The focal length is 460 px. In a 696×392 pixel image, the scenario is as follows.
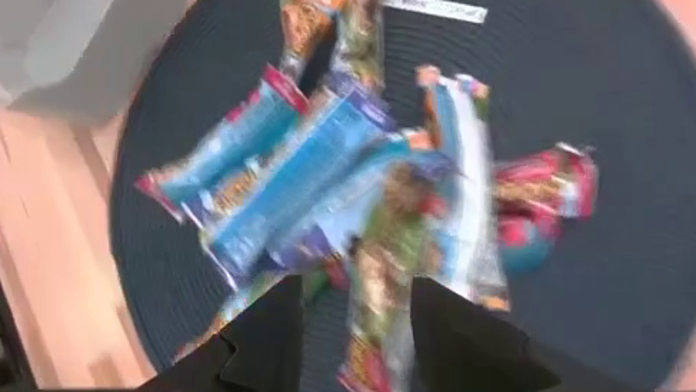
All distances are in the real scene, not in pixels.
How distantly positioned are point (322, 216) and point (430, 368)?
0.17 metres

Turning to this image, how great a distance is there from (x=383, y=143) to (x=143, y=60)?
0.21 m

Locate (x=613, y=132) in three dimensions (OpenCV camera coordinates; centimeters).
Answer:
(14.0, -3.3, 25.8)

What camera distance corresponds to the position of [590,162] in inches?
10.19

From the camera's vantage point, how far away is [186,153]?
33.3cm

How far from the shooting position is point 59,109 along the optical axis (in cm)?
31.7

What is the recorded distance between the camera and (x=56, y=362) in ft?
1.12

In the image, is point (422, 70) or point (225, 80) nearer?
point (422, 70)

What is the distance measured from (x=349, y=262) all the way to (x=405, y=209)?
0.162 feet

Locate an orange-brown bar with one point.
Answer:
[372, 305]

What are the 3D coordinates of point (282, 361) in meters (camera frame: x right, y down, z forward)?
(-0.011, 0.027, 0.073)

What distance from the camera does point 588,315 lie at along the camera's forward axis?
0.814 ft

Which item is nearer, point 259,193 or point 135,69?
point 259,193

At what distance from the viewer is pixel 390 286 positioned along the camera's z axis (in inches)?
9.13

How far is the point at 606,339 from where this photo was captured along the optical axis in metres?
0.24

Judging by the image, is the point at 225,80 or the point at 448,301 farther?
the point at 225,80

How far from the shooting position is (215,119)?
33.0 cm

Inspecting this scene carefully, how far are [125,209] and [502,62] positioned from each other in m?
0.28
